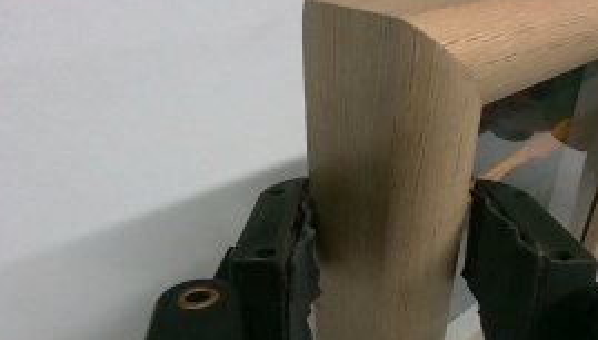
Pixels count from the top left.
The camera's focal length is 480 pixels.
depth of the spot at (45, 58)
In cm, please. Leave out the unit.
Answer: 22.9
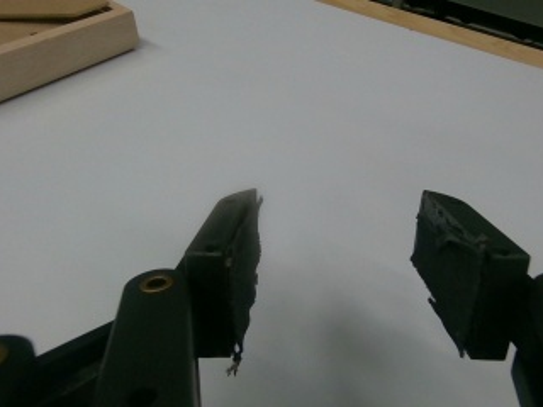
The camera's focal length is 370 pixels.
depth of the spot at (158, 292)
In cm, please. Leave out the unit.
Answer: 6.9
